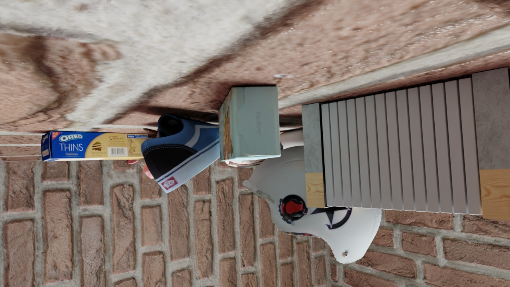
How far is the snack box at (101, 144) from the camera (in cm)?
76.8
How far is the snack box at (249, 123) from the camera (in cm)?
45.2
